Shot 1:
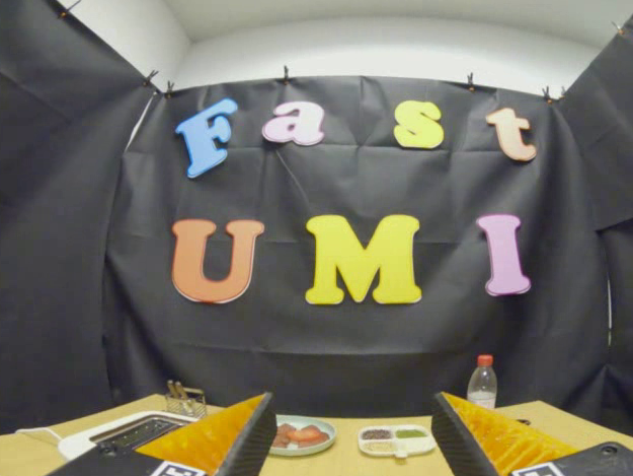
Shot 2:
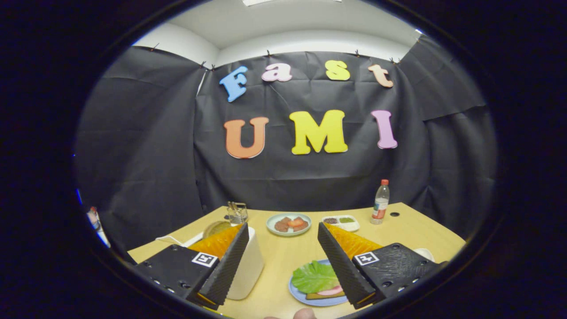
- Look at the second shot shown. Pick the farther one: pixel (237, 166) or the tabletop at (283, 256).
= pixel (237, 166)
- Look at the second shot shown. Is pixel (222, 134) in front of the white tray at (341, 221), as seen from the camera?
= No
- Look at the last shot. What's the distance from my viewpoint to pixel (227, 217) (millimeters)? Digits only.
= 668
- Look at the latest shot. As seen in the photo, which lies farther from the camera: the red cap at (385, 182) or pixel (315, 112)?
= pixel (315, 112)
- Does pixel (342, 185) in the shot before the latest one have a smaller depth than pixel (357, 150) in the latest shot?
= No
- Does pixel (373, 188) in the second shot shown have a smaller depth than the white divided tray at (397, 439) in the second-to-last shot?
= No
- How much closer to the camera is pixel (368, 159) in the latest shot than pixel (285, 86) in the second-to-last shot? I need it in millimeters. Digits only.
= 425
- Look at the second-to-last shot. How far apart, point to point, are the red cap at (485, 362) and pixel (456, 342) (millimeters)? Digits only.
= 354
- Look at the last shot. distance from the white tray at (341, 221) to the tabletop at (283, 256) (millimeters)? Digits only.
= 330
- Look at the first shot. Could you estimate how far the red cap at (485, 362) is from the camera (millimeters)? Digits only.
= 557
